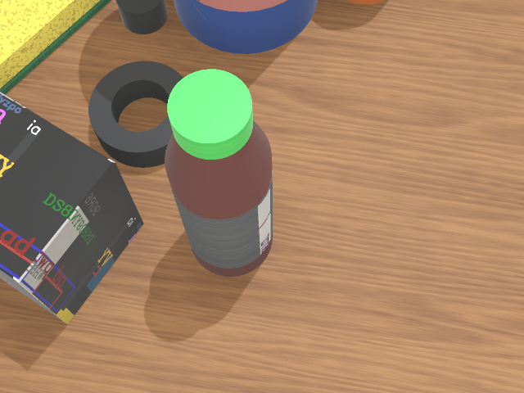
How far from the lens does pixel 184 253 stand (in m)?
0.383

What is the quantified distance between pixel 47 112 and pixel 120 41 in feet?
0.200

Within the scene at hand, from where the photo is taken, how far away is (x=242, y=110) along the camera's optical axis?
25.7 cm

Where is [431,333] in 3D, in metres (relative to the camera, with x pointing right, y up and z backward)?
(0.084, -0.068, -0.364)

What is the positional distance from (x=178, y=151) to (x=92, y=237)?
8.8 cm

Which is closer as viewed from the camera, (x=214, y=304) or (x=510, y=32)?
(x=214, y=304)

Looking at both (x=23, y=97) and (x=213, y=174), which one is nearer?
(x=213, y=174)

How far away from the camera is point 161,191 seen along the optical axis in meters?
0.396

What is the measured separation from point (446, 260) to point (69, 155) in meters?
0.196

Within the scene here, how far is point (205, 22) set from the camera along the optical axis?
1.348ft

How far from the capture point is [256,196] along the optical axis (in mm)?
295

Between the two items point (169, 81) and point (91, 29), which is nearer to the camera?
point (169, 81)

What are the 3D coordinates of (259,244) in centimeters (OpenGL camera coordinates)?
(-0.1, -2.3, -35.0)

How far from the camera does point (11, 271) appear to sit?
11.80 inches

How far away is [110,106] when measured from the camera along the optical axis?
39.6 centimetres

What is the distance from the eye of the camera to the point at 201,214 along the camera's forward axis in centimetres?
29.9

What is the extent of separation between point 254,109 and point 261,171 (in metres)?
0.133
